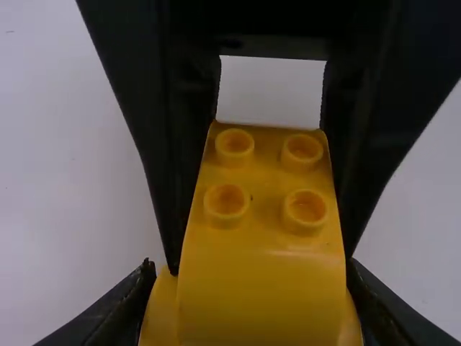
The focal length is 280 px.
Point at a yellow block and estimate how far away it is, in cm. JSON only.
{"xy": [261, 281], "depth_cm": 5.6}
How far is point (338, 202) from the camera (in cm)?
6.8
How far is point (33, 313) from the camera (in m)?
0.10
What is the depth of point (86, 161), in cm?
14.1
